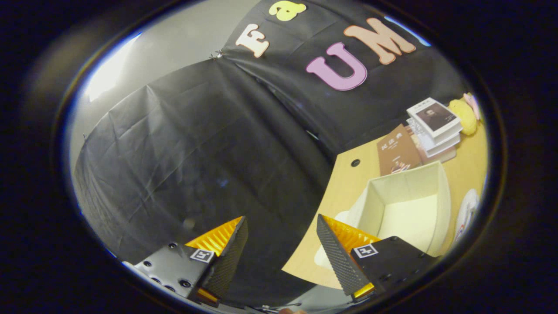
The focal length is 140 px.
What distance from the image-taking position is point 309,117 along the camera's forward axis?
0.974m

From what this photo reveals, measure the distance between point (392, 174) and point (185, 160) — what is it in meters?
0.752

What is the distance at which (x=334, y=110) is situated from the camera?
2.760 ft

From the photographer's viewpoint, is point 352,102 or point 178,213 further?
point 352,102

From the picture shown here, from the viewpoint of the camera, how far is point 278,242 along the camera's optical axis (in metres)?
0.653

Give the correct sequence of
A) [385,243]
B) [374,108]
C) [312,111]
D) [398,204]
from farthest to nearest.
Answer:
[312,111] > [374,108] > [398,204] > [385,243]

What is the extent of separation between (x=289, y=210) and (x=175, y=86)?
1.089 meters

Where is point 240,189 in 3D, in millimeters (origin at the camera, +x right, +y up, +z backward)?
(-198, -145, -651)

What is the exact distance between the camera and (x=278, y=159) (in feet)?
2.618

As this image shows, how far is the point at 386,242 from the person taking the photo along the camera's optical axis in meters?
0.061

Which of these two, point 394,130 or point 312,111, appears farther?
point 312,111

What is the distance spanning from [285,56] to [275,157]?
2.542 feet

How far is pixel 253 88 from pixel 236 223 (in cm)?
95.9

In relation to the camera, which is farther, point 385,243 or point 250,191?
point 250,191

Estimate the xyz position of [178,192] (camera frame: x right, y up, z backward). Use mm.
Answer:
(-456, -149, -496)

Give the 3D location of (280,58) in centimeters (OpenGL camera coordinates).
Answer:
(-1.0, 80.2, -71.1)

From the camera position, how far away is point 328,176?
963 millimetres

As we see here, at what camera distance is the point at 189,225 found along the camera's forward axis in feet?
1.567

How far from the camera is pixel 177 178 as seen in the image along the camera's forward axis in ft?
1.662

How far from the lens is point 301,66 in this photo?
70.7 cm

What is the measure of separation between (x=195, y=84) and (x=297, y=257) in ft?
3.796

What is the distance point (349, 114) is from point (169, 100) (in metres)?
1.091

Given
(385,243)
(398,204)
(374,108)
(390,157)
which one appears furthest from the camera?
(374,108)
